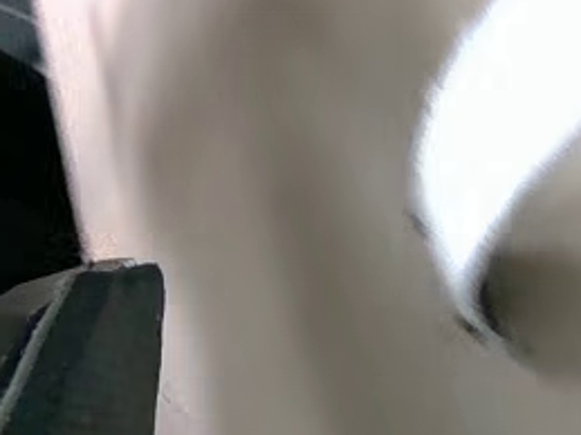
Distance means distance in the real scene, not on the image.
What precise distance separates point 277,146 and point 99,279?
0.483ft

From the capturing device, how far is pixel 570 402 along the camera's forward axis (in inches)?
5.56

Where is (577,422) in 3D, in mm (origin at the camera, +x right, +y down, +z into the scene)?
(47, 34, 140)

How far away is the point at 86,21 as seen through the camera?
1.163ft

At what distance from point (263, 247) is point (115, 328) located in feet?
0.460

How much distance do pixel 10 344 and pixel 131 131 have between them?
0.754 ft

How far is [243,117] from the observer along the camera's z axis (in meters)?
0.246

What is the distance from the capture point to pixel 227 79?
259 millimetres

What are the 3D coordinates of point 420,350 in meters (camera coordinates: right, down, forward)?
(0.026, 0.026, 0.170)

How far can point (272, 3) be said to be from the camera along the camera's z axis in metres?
0.251

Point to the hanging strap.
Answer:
[548,61]

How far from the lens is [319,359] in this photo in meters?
0.194

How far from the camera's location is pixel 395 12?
0.207 meters

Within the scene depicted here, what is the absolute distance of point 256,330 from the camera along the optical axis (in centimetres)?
21.5
